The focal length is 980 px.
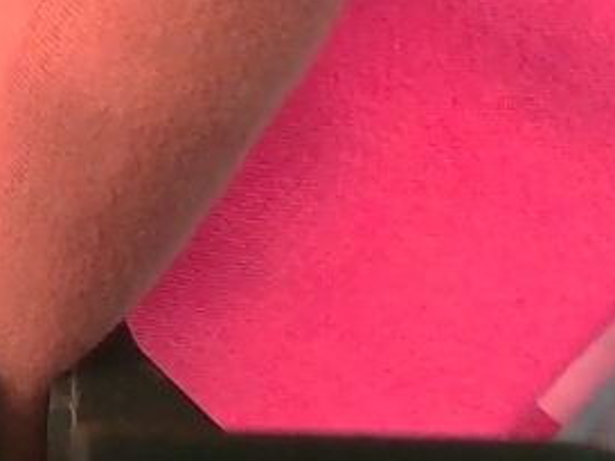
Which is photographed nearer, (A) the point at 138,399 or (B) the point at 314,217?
(A) the point at 138,399

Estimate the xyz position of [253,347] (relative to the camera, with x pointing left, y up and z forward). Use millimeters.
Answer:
(14, -28, 242)

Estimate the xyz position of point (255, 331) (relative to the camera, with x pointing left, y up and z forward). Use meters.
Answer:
(0.013, -0.024, 0.240)

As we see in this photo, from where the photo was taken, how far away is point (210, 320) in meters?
0.24

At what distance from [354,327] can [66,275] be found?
0.14 meters

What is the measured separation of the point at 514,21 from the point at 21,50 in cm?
12.9

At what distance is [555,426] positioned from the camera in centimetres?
30.5

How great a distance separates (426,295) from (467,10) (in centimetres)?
6.6

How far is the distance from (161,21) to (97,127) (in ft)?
0.05

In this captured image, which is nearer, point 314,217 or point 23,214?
point 23,214

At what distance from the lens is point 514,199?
22.7cm

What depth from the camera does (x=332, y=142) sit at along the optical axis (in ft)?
0.73

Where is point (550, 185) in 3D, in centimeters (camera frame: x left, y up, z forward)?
(-5.1, 1.0, 22.7)

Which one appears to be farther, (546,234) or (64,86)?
(546,234)

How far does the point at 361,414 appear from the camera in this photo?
25.0 cm

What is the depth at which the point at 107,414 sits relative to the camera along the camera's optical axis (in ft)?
0.28

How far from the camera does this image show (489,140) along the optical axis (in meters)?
0.22

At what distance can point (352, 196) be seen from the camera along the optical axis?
0.23m

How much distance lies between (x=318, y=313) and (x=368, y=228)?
0.03 meters

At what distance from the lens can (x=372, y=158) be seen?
223mm
